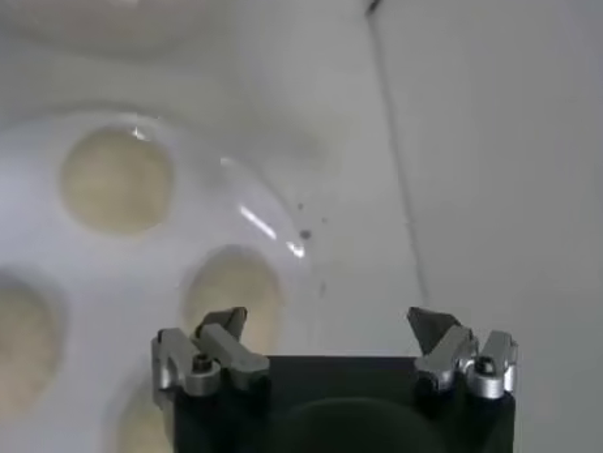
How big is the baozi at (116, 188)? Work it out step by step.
Real size ≈ 8.2 cm
Edge pixels: (110, 233), (125, 126)
Size in pixels = √((125 - 110)² + (233 - 126)²) = 108 px
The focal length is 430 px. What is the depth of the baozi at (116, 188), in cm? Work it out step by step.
Depth = focal length · real size / size in pixels = 430 · 8.2 / 108 = 32.6 cm
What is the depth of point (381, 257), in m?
0.429
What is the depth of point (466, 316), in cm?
44.3
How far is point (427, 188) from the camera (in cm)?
47.2
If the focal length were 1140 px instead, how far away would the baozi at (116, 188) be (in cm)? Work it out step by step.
Depth = focal length · real size / size in pixels = 1140 · 8.2 / 108 = 86.6 cm
